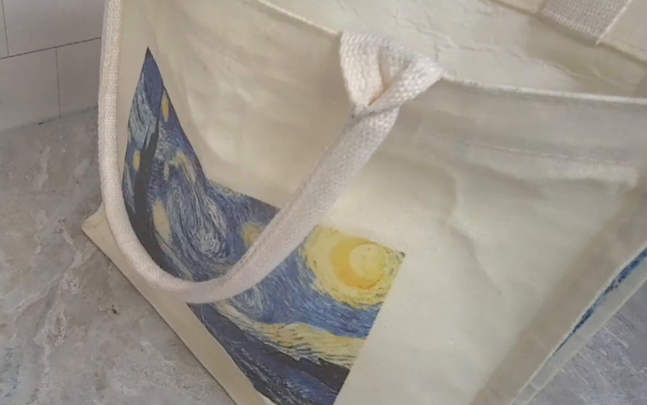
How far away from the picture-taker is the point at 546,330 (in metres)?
0.245

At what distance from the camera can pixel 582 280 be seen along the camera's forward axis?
0.755 ft

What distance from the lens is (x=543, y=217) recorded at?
0.228m

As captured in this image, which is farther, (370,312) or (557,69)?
(557,69)

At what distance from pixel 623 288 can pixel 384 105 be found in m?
0.143

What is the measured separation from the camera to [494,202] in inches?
9.04

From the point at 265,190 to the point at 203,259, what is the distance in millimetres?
76

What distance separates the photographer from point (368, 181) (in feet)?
0.781

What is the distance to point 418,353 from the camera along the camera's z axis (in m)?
0.270

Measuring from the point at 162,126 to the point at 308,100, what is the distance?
111 mm

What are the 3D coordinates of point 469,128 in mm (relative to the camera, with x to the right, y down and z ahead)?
(46, -22, 205)

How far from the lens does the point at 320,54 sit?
0.204 m

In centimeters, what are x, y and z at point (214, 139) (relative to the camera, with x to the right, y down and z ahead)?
(-5.3, -2.8, 25.1)

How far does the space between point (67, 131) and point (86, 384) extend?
316 mm

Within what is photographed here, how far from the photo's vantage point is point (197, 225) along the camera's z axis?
29.0 centimetres

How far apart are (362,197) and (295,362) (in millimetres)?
110

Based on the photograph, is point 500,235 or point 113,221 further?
point 113,221

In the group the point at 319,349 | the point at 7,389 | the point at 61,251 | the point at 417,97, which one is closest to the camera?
the point at 417,97

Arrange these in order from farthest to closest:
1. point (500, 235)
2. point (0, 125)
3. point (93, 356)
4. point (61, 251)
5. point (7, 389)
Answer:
point (0, 125)
point (61, 251)
point (93, 356)
point (7, 389)
point (500, 235)

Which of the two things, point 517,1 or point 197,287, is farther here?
point 517,1

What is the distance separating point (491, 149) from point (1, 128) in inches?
21.60

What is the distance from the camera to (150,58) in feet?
0.910

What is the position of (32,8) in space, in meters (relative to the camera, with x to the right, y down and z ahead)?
(-0.312, -0.200, 0.519)
